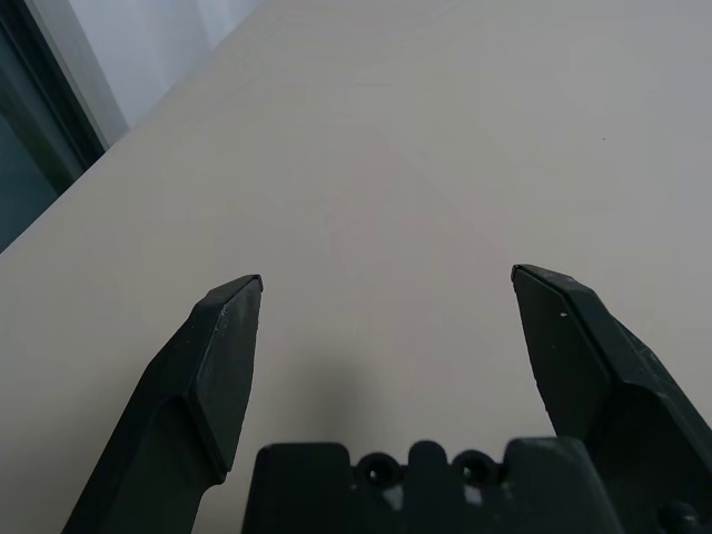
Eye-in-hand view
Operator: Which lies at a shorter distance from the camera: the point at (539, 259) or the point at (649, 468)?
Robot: point at (649, 468)
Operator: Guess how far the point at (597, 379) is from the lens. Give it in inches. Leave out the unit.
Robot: 3.1
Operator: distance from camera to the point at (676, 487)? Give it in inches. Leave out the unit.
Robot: 2.6
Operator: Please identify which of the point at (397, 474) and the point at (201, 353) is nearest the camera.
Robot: point at (397, 474)
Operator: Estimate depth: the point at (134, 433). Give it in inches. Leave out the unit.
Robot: 2.8
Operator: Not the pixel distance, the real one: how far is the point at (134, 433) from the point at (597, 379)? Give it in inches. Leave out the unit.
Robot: 3.2
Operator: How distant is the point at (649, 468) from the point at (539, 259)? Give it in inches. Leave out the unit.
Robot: 7.3
